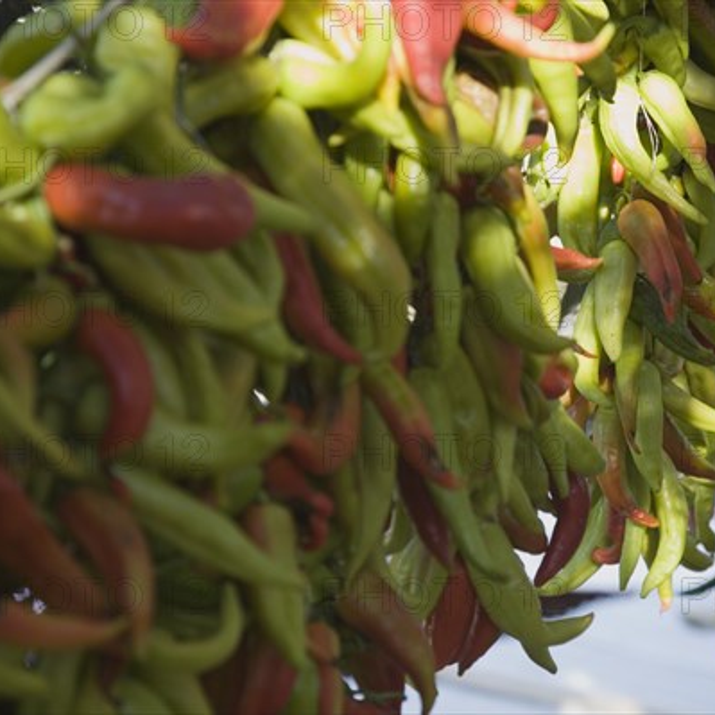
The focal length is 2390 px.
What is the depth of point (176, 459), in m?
1.142
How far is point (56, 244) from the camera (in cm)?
113.1
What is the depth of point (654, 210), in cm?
161.9
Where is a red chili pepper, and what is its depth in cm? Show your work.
Position in the image: (151, 206)
Opposite edges: (43, 194), (255, 219)
Size in pixels = √((255 - 43)² + (219 - 194)²) = 213 px
Physical size ≈ 10.0 cm
Depth = focal length × physical size / size in pixels = 2390 × 10.0 / 213 = 112.2 cm
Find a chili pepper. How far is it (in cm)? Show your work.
Position in the image: (334, 215)
Opposite edges: (267, 106), (405, 334)
Size in pixels = √((405 - 267)² + (334 - 106)²) = 267 px
Physical size ≈ 13.7 cm
Depth = focal length × physical size / size in pixels = 2390 × 13.7 / 267 = 122.6 cm
